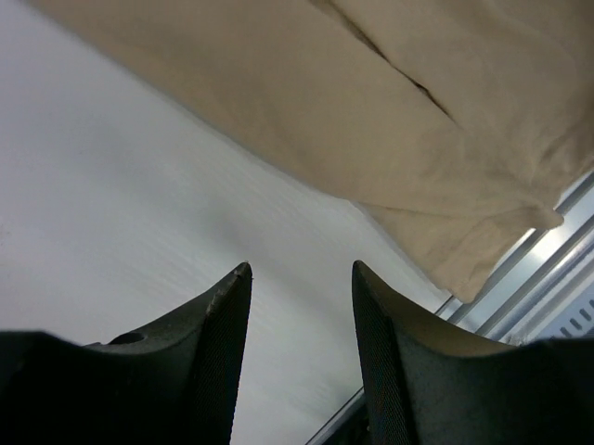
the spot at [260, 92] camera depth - 22 cm
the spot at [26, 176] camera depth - 22 cm
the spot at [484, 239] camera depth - 27 cm
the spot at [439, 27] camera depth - 22 cm
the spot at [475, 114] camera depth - 24 cm
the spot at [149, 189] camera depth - 23 cm
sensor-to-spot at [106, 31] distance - 20 cm
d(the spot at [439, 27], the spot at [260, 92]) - 12 cm
